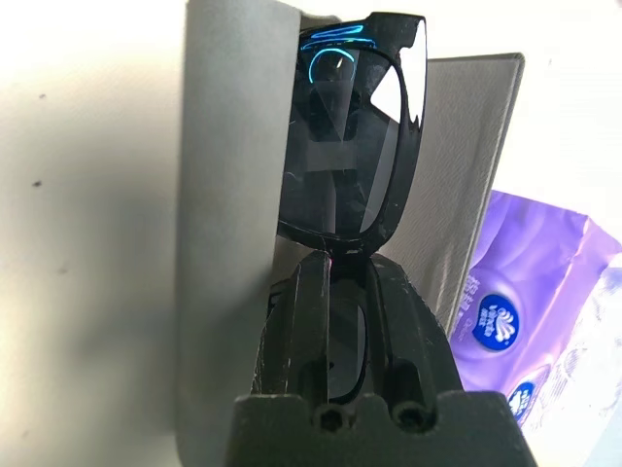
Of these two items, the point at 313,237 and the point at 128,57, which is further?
the point at 313,237

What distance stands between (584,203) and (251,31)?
1.147 feet

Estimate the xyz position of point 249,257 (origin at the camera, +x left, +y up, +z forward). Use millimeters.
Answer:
(17, -7, 110)

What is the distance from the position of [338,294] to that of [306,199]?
0.105 ft

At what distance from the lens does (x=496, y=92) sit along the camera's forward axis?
0.116m

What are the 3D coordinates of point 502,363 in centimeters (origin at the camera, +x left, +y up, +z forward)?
(-9.0, -6.0, 17.5)

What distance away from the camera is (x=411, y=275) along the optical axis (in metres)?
0.148

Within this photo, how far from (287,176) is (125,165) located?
0.150 ft

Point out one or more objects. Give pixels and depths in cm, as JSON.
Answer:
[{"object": "black sunglasses", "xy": [349, 135], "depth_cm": 11.1}]

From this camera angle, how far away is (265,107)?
0.098m

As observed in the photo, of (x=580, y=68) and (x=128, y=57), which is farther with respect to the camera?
(x=580, y=68)

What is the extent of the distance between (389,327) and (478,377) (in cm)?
12.3

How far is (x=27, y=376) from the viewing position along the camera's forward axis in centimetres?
10.9

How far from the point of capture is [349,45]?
0.103 metres

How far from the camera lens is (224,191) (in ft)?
0.338

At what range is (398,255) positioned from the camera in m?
0.153

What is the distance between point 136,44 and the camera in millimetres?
98

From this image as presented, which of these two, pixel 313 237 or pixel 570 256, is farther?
pixel 570 256
